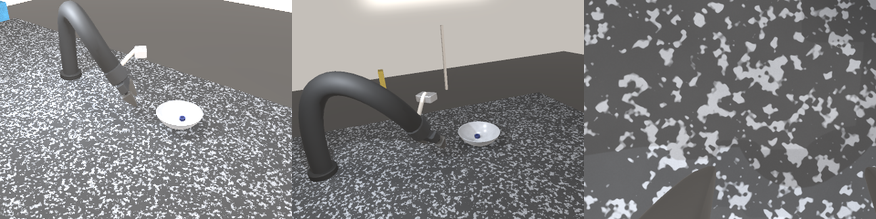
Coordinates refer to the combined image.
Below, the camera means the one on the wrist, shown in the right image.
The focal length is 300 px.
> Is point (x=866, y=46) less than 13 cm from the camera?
No
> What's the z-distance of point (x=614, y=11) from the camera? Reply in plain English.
Measured from the camera, point (x=614, y=11) is 19.6 cm away.
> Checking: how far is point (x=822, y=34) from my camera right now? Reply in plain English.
The camera is separated from point (x=822, y=34) by 19.1 cm.
